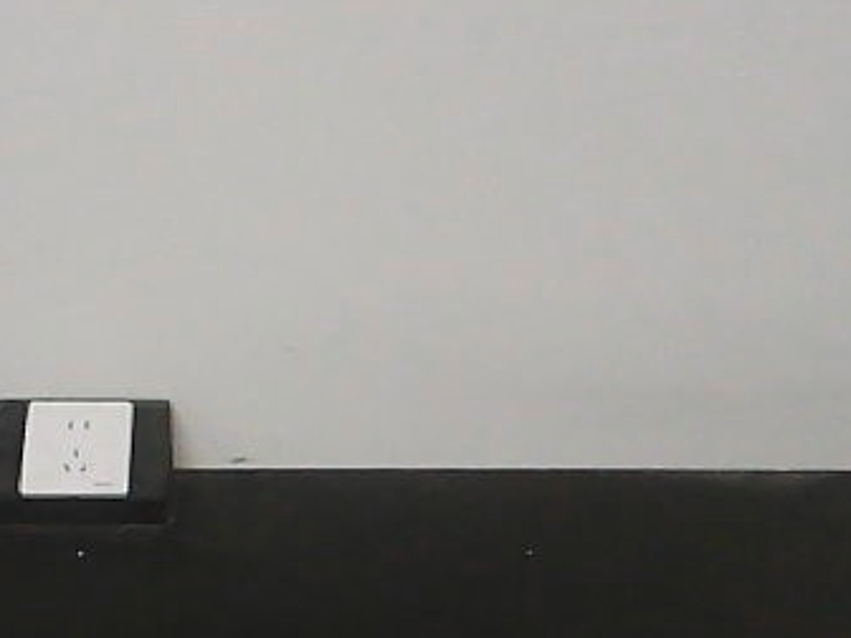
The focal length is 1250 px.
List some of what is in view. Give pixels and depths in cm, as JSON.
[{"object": "black socket housing box", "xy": [150, 502], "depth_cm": 99.0}]
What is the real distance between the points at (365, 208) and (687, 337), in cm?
29.4
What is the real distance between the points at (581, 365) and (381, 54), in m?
0.308
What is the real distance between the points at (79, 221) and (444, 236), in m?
0.289
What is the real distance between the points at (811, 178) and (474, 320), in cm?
28.4
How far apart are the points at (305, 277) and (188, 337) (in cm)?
10.9
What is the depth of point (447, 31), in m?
0.924
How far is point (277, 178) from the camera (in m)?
0.972
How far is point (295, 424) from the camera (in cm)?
105.7
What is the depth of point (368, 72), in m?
0.935
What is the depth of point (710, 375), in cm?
105.3
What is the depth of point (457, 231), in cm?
98.6
